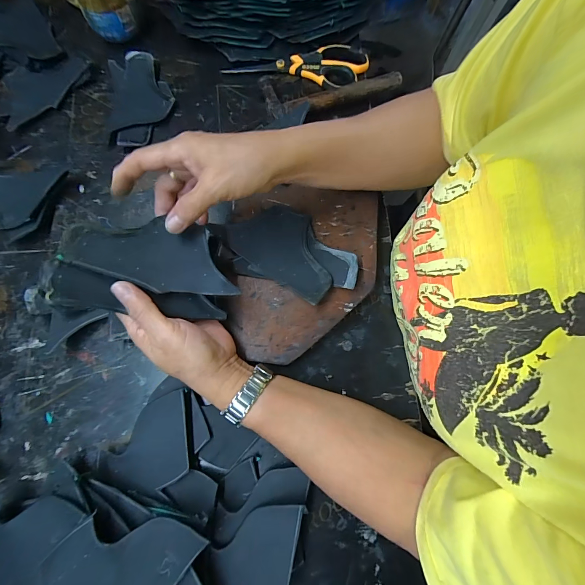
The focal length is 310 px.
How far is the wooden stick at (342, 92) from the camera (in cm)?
40.9
